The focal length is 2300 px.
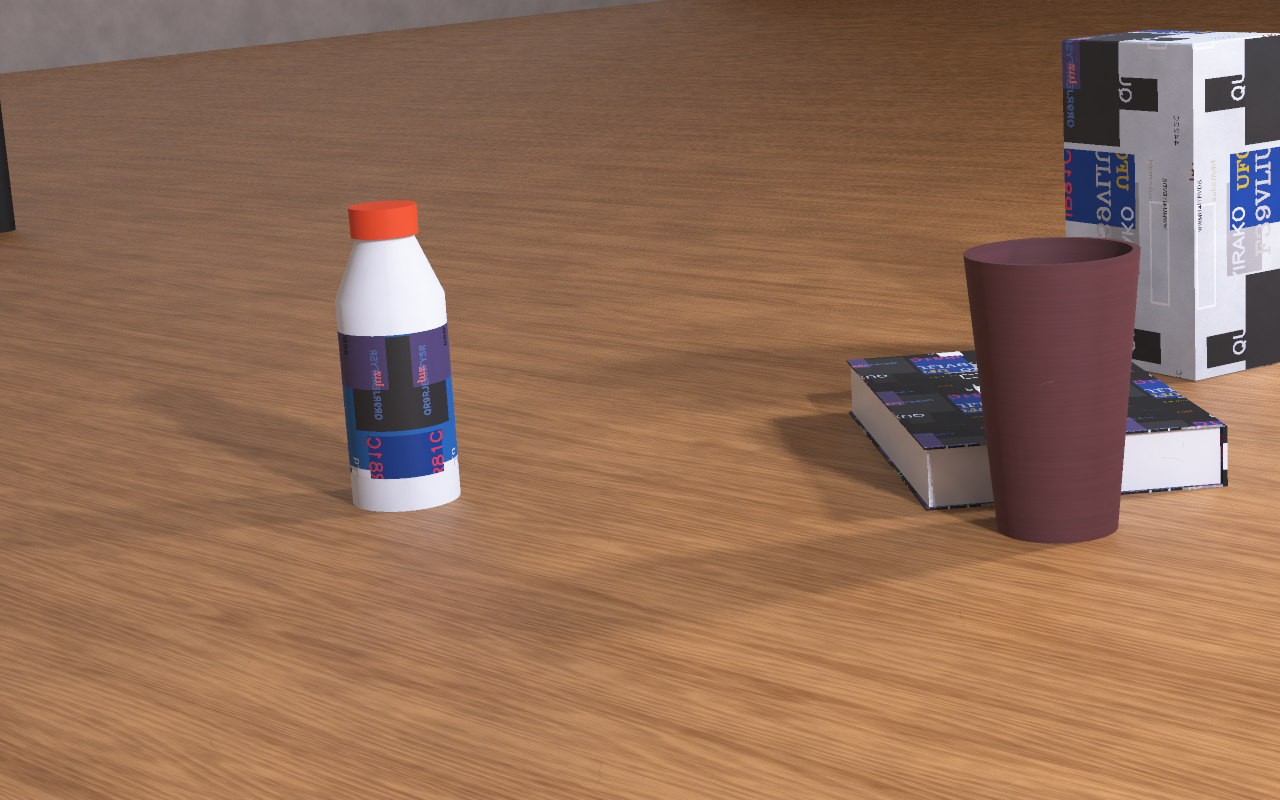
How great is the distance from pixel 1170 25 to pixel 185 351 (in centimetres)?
255.8

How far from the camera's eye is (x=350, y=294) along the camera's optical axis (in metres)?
1.00

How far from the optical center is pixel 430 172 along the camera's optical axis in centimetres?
228.8

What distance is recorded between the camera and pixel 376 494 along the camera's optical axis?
1.02m

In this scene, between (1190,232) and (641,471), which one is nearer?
(641,471)

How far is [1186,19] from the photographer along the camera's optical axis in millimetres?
3764

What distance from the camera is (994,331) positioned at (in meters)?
0.90

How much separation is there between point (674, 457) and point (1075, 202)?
0.29 meters

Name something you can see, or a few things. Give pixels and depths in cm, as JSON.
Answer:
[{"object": "cup", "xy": [1054, 379], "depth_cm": 88.9}]

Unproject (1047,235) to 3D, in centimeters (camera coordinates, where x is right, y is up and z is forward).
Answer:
(29.5, 11.9, 166.5)

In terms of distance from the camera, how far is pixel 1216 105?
1151mm

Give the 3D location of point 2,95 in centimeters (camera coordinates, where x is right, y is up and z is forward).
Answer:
(-102.7, 49.0, 370.6)

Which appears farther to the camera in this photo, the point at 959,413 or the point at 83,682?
the point at 959,413

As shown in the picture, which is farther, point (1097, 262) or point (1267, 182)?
point (1267, 182)

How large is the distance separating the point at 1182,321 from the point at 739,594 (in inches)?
15.86

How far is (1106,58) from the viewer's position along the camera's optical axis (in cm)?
118.9

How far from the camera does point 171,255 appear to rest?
1.83 m

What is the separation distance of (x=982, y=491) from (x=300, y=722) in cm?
33.8
